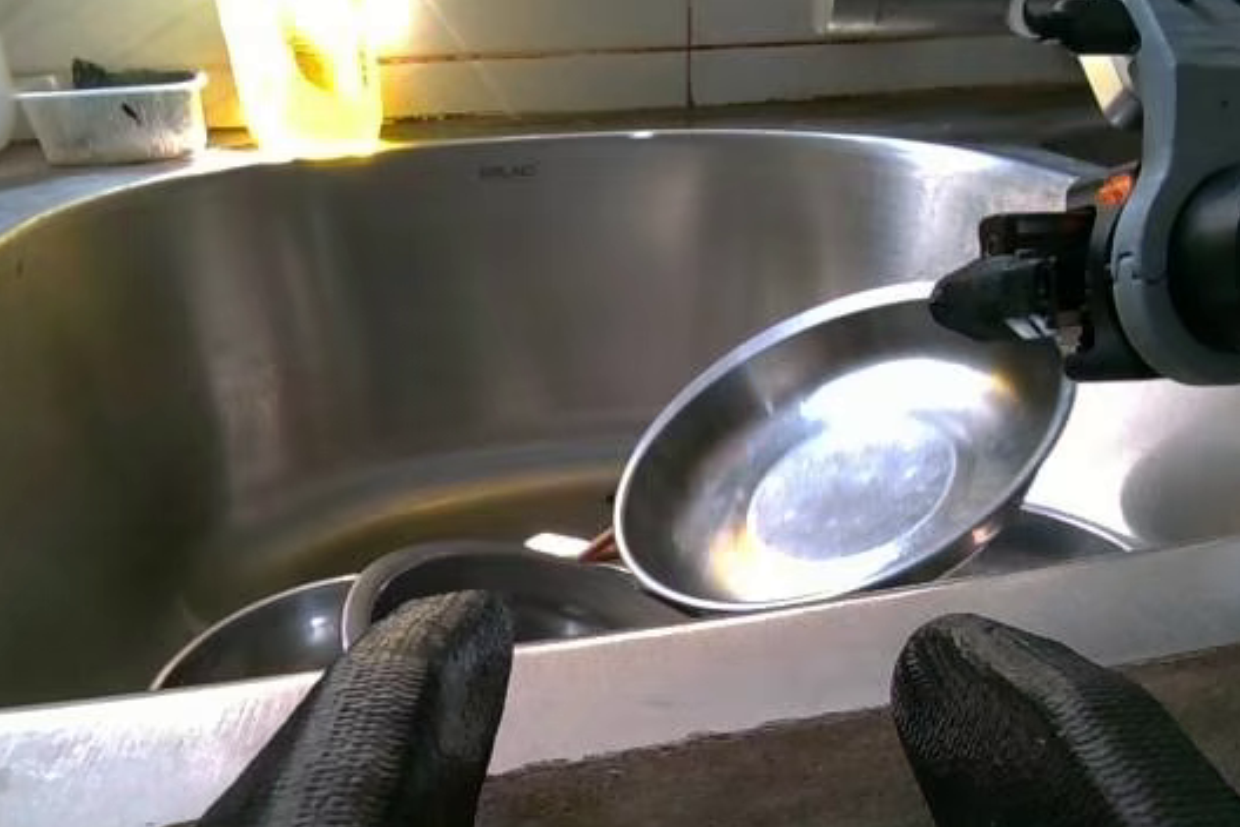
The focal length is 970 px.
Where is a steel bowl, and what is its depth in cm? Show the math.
Pixel: (860, 445)
Edge pixels: (619, 490), (1071, 400)
Size in the image = sqrt((1071 - 619)^2 + (490 - 400)^2) = 461 px
Physical size ≈ 15.3 cm
Distance = focal length * physical size / size in the image = 970 * 15.3 / 461 = 32.2 cm
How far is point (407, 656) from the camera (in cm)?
8.6
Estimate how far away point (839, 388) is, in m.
0.364
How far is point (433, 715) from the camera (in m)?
0.080
